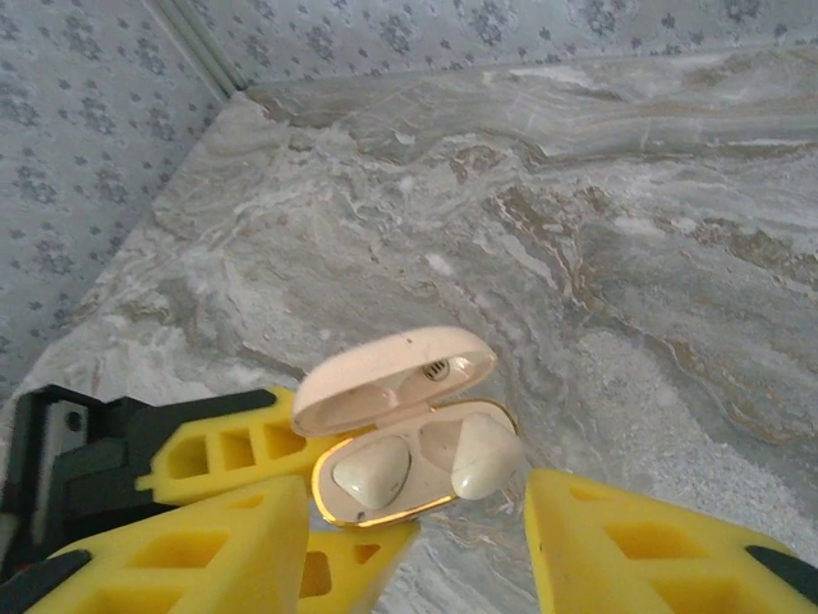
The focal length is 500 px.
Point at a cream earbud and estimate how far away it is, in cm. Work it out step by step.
Position in the image: (490, 457)
Endpoints: (480, 498), (497, 422)
Apparent size = sqrt((497 - 480)^2 + (498 - 422)^2) = 78 px
Actual size ≈ 1.8 cm
Depth = focal length * actual size / apparent size = 500 * 1.8 / 78 = 11.5 cm
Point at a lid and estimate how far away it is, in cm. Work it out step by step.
Position in the image: (390, 376)
Endpoints: (293, 405), (491, 350)
Apparent size = sqrt((491 - 293)^2 + (405 - 350)^2) = 205 px
Actual size ≈ 5.0 cm
Depth = focal length * actual size / apparent size = 500 * 5.0 / 205 = 12.2 cm
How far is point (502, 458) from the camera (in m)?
0.112
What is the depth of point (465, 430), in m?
0.119
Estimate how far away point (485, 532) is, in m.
0.302
